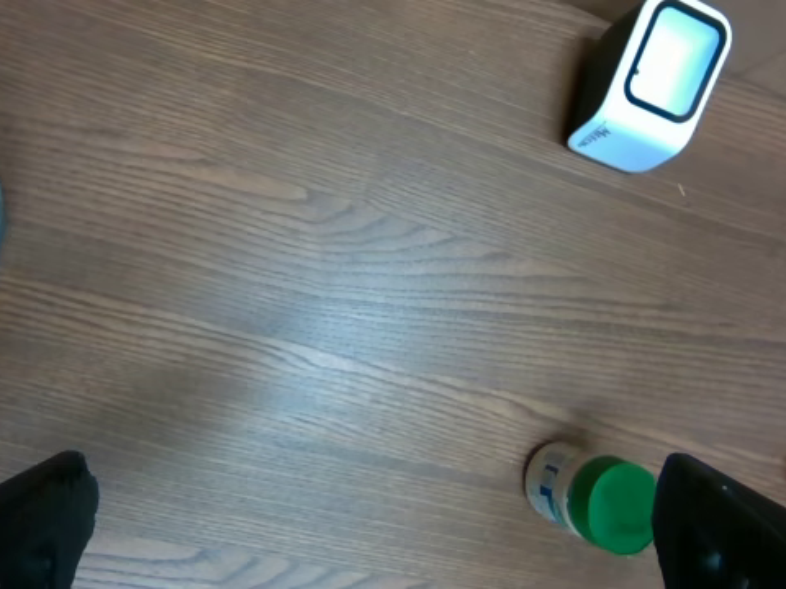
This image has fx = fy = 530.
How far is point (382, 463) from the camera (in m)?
0.43
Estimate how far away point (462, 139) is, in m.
0.47
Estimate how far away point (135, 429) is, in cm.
38.3
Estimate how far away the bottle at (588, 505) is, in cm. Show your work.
Actual span ≈ 6.2 cm
Endpoints: (575, 533), (613, 456)
Apparent span = sqrt((613 - 575)^2 + (533 - 456)^2) = 86 px
Depth = focal length * actual span / apparent span = 530 * 6.2 / 86 = 38.2 cm
